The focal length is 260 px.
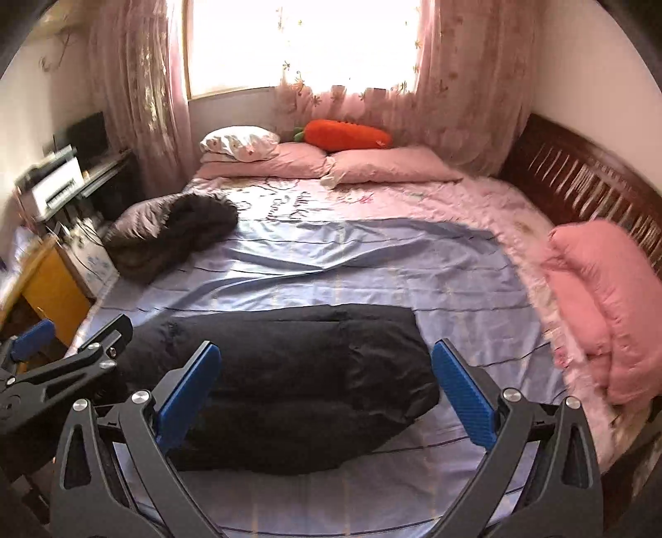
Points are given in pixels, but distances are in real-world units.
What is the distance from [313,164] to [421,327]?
927 millimetres

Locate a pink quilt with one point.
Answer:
[608, 306]

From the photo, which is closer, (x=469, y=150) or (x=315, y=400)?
(x=315, y=400)

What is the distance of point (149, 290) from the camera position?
60.3 cm

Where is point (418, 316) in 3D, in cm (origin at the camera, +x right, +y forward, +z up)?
(21.9, 57.9, -10.9)

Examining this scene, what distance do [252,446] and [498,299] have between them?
697 mm

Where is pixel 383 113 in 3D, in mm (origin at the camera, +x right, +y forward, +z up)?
(317, 1222, 893)

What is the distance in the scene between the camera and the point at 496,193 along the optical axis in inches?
44.61

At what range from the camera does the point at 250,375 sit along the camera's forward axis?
337mm

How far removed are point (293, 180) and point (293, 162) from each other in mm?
96

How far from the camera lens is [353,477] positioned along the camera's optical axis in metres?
0.33

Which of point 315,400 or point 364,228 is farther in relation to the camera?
point 364,228

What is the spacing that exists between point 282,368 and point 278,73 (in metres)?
1.47

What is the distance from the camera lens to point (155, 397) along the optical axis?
0.07 metres

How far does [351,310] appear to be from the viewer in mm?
446

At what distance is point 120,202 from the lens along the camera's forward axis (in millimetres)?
1310

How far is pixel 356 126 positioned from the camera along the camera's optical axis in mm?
1238

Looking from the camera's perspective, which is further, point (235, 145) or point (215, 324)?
point (235, 145)
